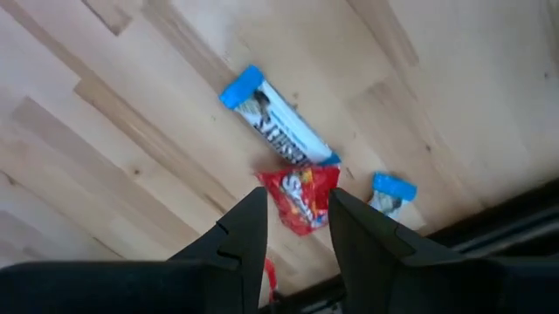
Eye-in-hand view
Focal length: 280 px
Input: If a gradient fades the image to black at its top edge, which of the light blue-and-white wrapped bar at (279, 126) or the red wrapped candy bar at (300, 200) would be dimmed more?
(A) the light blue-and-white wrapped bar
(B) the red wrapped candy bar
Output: A
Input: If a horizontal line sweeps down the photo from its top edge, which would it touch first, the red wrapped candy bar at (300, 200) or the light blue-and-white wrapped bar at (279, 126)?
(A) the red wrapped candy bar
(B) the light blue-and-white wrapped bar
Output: B
